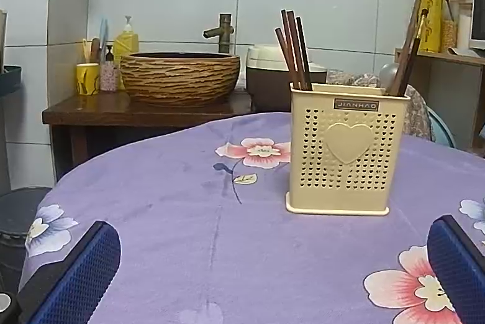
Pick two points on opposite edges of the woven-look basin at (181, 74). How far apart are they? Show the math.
Physical size ≈ 34.9 cm
Edges: (120, 78), (236, 79)
Apparent size = √((236 − 120)² + (79 − 78)²) = 116 px
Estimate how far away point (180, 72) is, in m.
1.018
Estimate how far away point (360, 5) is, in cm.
152.8
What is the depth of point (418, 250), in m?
0.379
